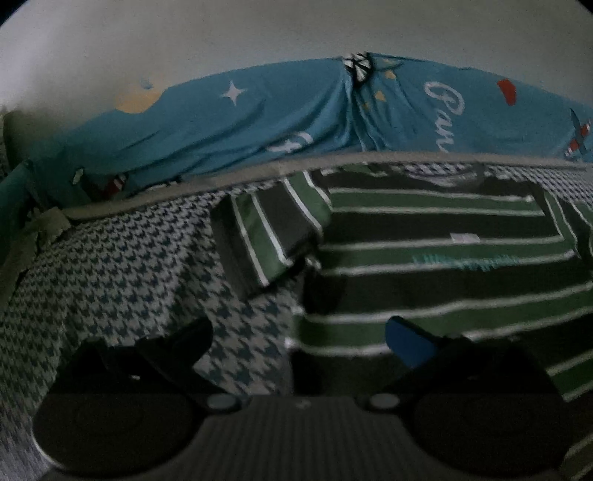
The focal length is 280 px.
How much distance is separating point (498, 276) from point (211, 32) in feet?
1.868

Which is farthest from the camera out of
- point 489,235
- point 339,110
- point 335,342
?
point 339,110

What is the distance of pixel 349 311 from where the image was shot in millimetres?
238

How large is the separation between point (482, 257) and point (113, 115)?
60.5 cm

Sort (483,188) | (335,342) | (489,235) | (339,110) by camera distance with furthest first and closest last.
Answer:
1. (339,110)
2. (483,188)
3. (489,235)
4. (335,342)

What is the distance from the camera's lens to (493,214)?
300 millimetres

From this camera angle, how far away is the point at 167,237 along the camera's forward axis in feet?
1.109

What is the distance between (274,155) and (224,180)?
0.286ft

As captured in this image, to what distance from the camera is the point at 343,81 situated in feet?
1.201

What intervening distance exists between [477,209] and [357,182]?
0.542 feet

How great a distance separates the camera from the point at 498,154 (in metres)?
0.414

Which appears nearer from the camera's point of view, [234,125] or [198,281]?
[198,281]

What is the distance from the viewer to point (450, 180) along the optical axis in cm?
35.6

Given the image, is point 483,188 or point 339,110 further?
point 339,110

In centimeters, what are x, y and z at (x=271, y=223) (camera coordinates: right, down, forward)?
(-3.7, -3.7, 32.6)

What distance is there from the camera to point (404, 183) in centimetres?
34.3

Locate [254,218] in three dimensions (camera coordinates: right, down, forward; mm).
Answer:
(-60, -45, 337)

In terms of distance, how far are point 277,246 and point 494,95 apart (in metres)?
0.499

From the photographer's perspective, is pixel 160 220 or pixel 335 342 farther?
pixel 160 220

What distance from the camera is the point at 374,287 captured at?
0.251 meters

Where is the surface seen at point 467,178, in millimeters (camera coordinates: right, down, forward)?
(249, -115, 356)

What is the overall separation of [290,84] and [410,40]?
26.9 cm

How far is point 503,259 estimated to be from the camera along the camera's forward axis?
0.251 meters
